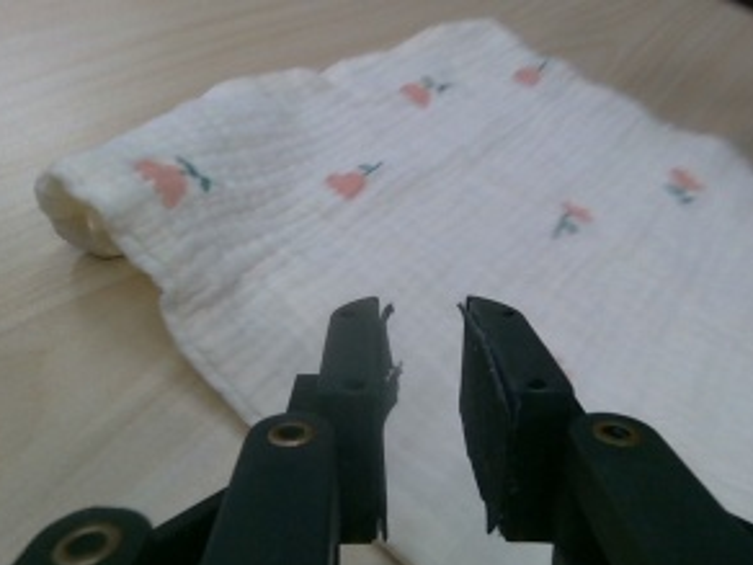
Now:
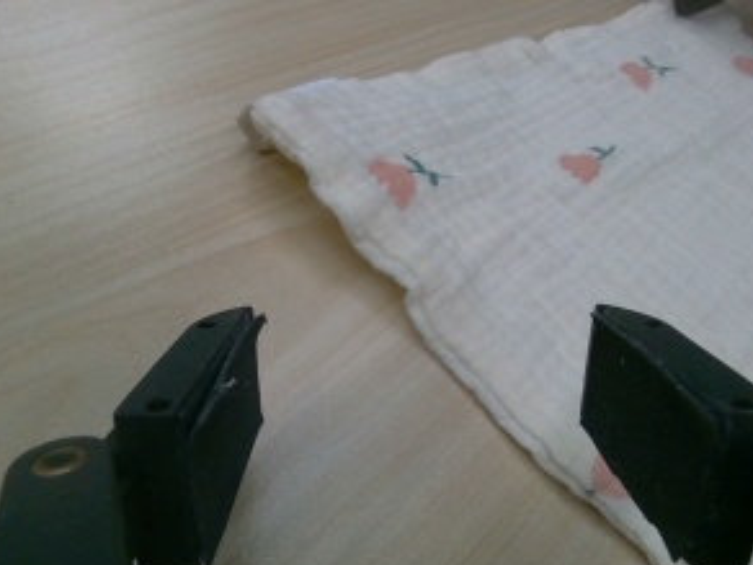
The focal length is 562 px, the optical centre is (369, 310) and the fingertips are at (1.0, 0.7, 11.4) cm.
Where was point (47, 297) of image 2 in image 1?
out of view
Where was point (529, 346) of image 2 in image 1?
[278, 349]
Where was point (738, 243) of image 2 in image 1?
[493, 238]
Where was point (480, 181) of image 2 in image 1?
[250, 195]
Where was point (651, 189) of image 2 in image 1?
[415, 198]
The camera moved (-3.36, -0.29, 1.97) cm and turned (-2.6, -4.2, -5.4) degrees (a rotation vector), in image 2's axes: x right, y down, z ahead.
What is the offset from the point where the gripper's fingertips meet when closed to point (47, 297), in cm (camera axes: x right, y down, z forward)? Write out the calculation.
In image 1: out of view, so can't triangulate
Estimated depth ≈ 13.3 cm
Right of the camera = (x − centre x) × depth ÷ focal length = (47 − 369) × 13.3 ÷ 562 = -7.6 cm
Down from the camera = (y − centre y) × depth ÷ focal length = (297 − 310) × 13.3 ÷ 562 = -0.3 cm
From the fingertips = (right, down, depth) − fingertips = (-7.6, -0.3, 13.3) − (1.0, 0.7, 11.4) = (-8.6, -1.0, 1.9) cm
Is that point where the fingertips would close? no
